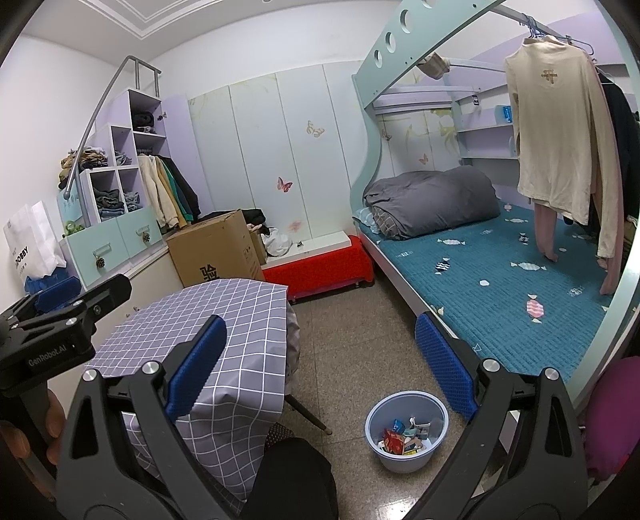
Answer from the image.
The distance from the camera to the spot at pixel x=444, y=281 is 91.5cm.
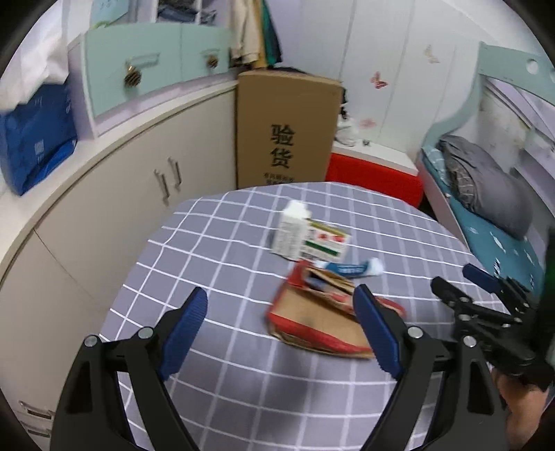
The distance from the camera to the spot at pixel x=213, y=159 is 81.4cm.
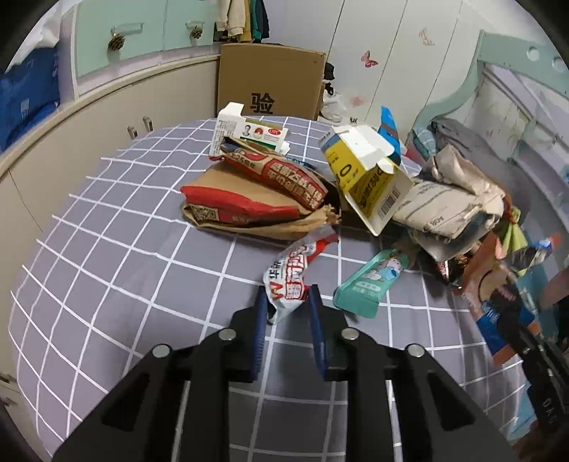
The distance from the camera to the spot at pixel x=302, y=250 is 12.7cm.
